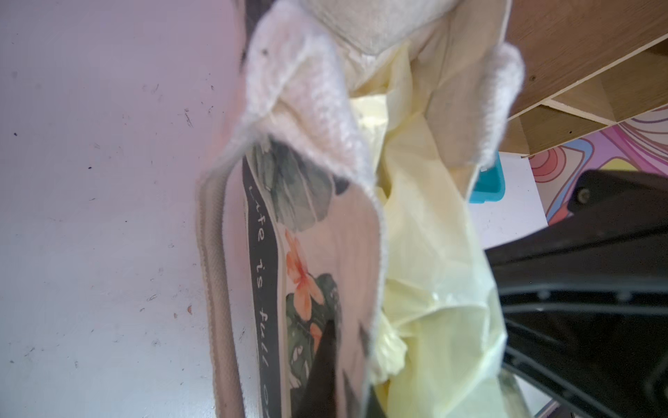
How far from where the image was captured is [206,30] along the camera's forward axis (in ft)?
1.019

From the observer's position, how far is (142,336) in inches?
8.53

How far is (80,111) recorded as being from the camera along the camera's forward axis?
232 mm

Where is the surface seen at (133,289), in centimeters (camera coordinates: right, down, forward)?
(-19.3, 7.4, 22.1)

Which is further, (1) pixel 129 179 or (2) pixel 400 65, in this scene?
(1) pixel 129 179

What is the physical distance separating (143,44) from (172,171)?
0.487ft

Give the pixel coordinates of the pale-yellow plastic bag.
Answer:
(433, 253)

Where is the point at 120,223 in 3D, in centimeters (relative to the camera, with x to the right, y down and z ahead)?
(-21.1, 1.6, 22.7)

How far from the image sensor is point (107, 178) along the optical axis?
0.754 feet

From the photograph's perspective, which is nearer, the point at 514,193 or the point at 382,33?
the point at 382,33

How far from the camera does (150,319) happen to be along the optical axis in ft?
0.727

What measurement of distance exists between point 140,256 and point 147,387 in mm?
110

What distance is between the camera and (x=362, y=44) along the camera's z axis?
3.11 inches

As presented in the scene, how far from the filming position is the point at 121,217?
0.749 feet

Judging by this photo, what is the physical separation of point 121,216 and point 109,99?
0.119 metres

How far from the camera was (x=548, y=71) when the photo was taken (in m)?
0.330

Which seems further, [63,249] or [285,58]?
[63,249]

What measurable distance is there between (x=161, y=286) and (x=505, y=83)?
0.971 ft
